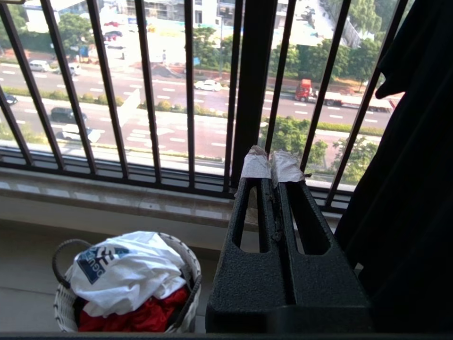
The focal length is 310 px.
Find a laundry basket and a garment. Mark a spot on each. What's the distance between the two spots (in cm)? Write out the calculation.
Laundry basket: pixel (64, 302), depth ≈ 82.3 cm
Garment: pixel (129, 268), depth ≈ 77.0 cm
Difference in the image plane ≈ 22.4 cm
Depth difference = 82.3 − 77.0 = 5.3 cm
Straight-line distance = √(difference in the image plane² + depth difference²) = √(22.4² + 5.3²) = 23.0 cm
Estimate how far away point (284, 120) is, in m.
0.981
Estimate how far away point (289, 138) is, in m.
1.026
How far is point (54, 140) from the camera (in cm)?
110.3
